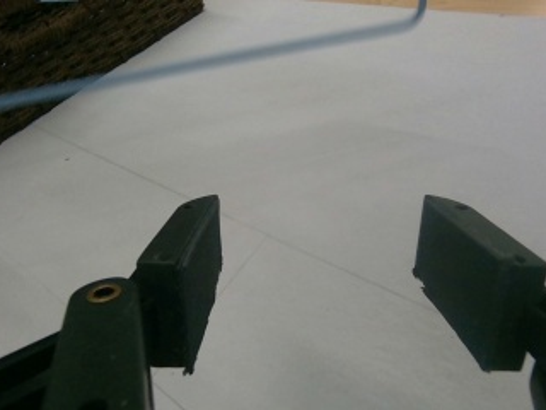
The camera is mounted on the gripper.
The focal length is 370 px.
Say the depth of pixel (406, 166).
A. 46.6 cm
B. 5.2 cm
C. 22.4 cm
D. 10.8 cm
C
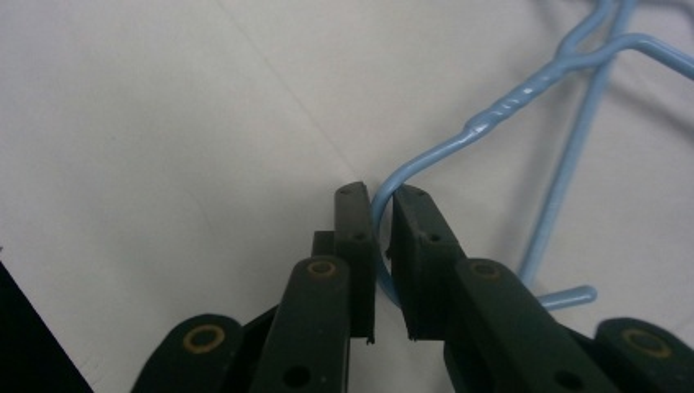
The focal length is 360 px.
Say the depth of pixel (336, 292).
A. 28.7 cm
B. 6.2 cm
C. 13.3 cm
B
